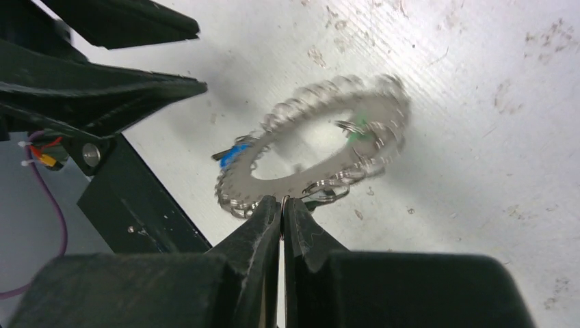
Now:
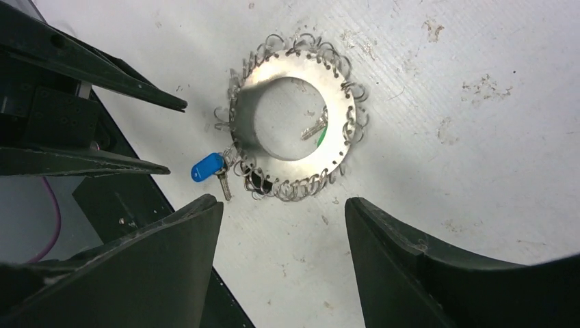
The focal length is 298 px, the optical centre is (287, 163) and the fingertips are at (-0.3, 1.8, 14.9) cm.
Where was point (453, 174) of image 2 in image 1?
[516, 150]
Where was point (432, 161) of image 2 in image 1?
[489, 136]
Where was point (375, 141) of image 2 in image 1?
[415, 118]
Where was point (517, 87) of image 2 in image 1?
out of view
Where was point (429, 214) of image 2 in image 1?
[487, 201]
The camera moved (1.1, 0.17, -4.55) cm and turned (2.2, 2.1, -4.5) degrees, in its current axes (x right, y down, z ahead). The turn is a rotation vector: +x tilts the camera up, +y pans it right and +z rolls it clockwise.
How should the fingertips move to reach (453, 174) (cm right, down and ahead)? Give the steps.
Match in image 1: (516, 150)
Lens distortion: small
Corrected for the turn = (516, 150) rotated by (-2.2, -2.1, 4.5) degrees = (499, 179)
Disparity in x = 499 - 453 = 46 px
Pixels from centre = 499 - 287 = 212 px
Depth = (focal length * move right - pixels from centre * move ahead) / disparity = (298 * 1.1 - 212 * (-4.55)) / 46 = (327.8 - (-964.6)) / 46 = 1292.4 / 46 = 28.1 cm
Right of the camera = (x - centre x) * depth / focal length = (453 - 287) * 28.1 / 298 = 15.7 cm
Down from the camera = (y - centre y) * depth / focal length = (174 - 163) * 28.1 / 298 = 1.0 cm
Offset = (right, down, depth) - fingertips = (15.7, 1.0, 28.1) - (-0.3, 1.8, 14.9) = (16.0, -0.8, 13.2) cm
Would the fingertips close on that exact spot? no
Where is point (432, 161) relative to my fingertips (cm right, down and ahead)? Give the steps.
Match in image 1: (489, 136)
Lens distortion: small
Corrected for the turn = (489, 136) rotated by (-2.2, -2.1, 4.5) degrees = (474, 163)
Disparity in x = 474 - 432 = 42 px
Pixels from centre = 474 - 287 = 187 px
Depth = (focal length * move right - pixels from centre * move ahead) / disparity = (298 * 1.1 - 187 * (-4.55)) / 42 = (327.8 - (-850.85)) / 42 = 1178.65 / 42 = 28.1 cm
Right of the camera = (x - centre x) * depth / focal length = (432 - 287) * 28.1 / 298 = 13.7 cm
Down from the camera = (y - centre y) * depth / focal length = (161 - 163) * 28.1 / 298 = -0.2 cm
Offset = (right, down, depth) - fingertips = (13.7, -0.2, 28.1) - (-0.3, 1.8, 14.9) = (14.0, -2.0, 13.2) cm
Would the fingertips close on that exact spot? no
